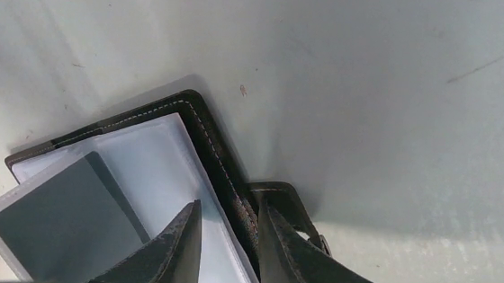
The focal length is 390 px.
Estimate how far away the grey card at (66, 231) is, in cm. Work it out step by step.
Real size ≈ 4.8 cm
Edges: (20, 262), (115, 200)
Apparent size = √((115 − 20)² + (262 − 200)²) = 113 px
Distance = focal length × real size ÷ apparent size = 390 × 4.8 ÷ 113 = 16.6 cm
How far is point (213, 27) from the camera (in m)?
0.121
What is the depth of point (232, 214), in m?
0.151
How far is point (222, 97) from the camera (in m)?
0.133
